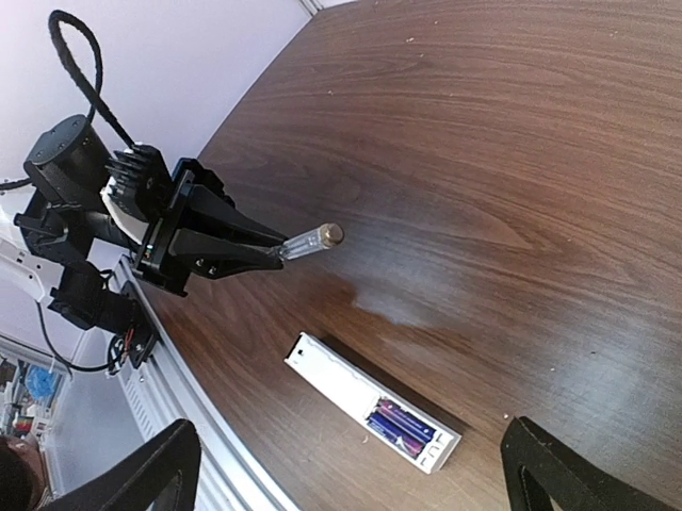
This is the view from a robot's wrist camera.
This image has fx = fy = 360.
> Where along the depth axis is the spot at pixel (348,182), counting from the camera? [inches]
14.9 inches.
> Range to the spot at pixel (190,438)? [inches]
3.5 inches.
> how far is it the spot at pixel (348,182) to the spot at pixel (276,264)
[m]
0.161 meters.
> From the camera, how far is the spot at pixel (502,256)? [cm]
25.4 centimeters.
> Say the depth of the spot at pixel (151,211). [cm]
20.6 centimeters.
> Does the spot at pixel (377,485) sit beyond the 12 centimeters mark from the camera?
Yep.
